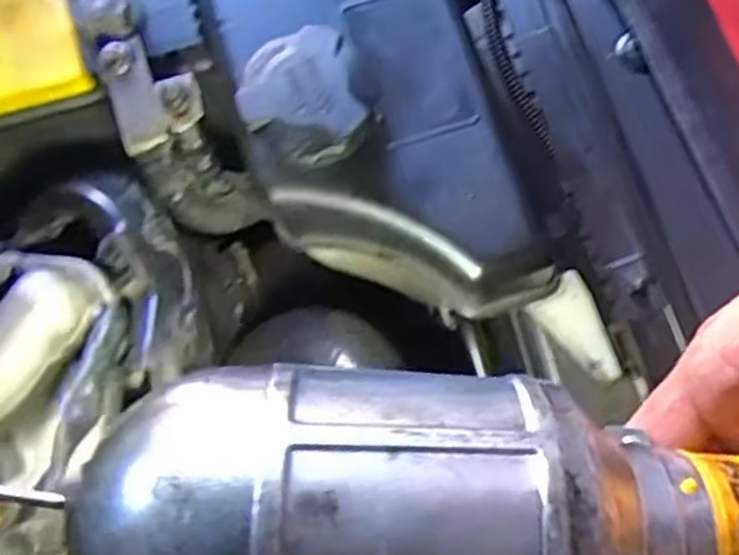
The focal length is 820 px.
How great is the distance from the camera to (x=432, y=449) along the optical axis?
0.193m

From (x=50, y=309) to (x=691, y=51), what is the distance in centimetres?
29.6

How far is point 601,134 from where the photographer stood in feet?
1.028

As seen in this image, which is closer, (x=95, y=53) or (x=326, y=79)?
(x=326, y=79)

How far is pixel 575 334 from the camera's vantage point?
349 mm

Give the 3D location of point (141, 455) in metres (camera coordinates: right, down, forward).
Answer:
(-0.055, 0.043, 0.209)

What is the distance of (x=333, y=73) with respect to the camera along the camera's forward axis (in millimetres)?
295

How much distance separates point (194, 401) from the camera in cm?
21.5

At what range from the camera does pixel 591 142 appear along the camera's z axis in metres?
0.314

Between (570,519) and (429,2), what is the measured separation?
0.220m

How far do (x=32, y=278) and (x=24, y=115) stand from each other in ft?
0.274

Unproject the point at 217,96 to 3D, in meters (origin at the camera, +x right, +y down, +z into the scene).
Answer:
(-0.078, -0.093, 0.420)

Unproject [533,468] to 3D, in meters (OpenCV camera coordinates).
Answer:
(0.038, 0.044, 0.192)

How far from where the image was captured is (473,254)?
0.309 meters

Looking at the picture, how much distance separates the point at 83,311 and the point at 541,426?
25.5 cm

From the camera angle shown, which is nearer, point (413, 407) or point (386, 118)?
point (413, 407)

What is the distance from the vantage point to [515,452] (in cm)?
19.4

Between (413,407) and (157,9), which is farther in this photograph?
(157,9)

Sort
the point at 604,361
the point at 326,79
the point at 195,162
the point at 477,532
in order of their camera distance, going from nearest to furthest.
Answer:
the point at 477,532 → the point at 326,79 → the point at 604,361 → the point at 195,162

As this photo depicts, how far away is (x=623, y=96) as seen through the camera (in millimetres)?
310

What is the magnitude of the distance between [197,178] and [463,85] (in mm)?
142

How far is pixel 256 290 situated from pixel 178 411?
0.284 meters

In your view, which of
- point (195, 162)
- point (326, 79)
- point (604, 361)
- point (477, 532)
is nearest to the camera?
point (477, 532)
